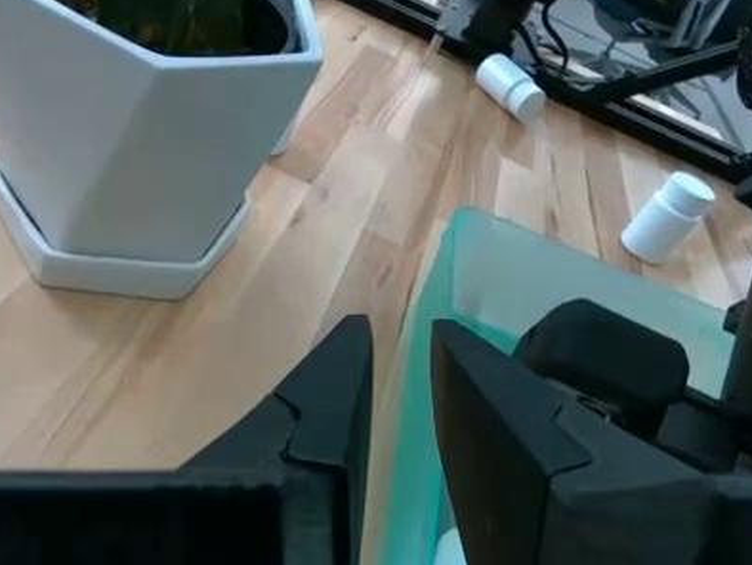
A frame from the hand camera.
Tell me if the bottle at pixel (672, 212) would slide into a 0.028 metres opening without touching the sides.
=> Nope.
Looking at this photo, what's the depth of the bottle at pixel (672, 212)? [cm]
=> Maybe 47.6 centimetres.
